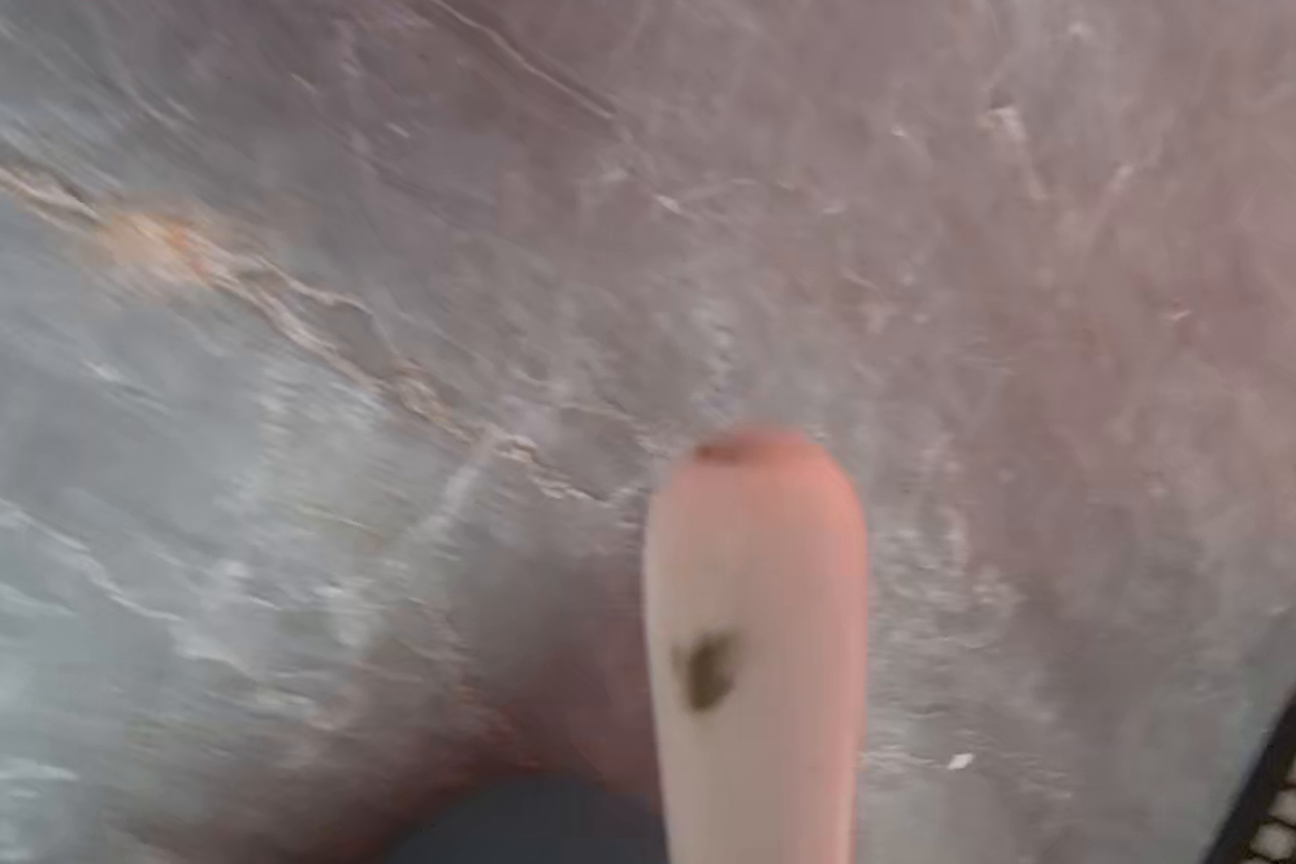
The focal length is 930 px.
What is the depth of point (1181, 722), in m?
0.442
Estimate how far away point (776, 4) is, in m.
0.203
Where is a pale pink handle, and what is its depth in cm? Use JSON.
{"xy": [775, 486], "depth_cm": 5.7}
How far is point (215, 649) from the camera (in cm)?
16.5
